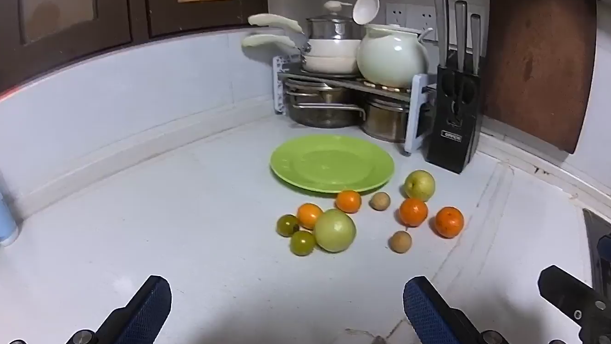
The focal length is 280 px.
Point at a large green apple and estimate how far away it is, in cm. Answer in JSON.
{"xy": [419, 183], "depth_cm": 39.2}
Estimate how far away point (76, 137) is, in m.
0.46
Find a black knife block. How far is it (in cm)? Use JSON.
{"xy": [457, 123], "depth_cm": 45.4}
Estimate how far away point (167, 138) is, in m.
0.59
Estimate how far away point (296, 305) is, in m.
0.27
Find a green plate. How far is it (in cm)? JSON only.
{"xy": [314, 162], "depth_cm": 51.8}
